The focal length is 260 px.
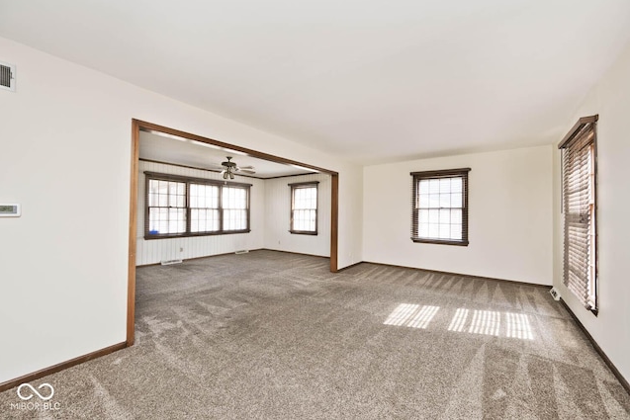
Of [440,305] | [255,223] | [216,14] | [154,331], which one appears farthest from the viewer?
[255,223]

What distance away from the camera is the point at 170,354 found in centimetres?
246

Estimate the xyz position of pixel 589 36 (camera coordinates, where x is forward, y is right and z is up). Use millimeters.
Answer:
(1901, 1997, 1265)

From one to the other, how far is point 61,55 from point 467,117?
434cm

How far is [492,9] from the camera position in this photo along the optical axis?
163 cm

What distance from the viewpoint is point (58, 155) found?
224 cm

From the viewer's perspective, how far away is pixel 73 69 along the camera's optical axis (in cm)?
232

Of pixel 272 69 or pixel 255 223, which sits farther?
pixel 255 223

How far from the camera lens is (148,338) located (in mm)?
2752

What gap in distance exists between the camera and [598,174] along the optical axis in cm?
263

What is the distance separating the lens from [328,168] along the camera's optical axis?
5.70 m

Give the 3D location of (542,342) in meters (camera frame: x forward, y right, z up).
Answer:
(2.73, 2.37, -1.38)

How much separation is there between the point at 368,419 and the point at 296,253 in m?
6.86

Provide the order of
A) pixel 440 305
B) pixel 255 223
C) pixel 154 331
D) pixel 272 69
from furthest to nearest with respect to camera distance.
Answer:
pixel 255 223, pixel 440 305, pixel 154 331, pixel 272 69

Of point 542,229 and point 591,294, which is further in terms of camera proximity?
point 542,229

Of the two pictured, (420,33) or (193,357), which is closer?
(420,33)

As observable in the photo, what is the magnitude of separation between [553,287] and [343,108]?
488 centimetres

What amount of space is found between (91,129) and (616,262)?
4.82 metres

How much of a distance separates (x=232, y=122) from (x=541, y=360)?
434cm

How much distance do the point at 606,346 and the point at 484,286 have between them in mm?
2563

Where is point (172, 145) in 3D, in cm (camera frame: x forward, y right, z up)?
(494, -270, 122)

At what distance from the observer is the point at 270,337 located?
2817mm

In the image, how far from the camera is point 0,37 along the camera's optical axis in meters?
1.97
